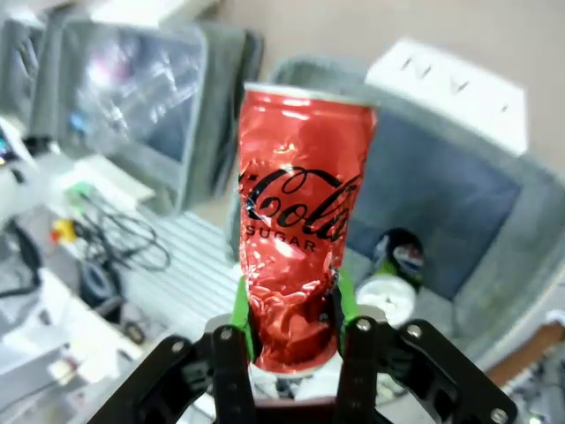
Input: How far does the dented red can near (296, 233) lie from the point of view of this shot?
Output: 4.4 in
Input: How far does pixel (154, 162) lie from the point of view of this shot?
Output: 16.9 in
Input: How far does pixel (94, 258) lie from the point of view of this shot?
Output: 31.2 in
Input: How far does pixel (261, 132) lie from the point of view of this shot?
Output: 4.0 in
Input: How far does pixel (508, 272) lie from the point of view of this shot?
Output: 10.5 in
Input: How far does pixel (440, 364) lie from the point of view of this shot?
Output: 3.3 in
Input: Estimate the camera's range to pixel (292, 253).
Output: 4.5 in
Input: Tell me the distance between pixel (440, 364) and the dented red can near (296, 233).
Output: 2.6 in
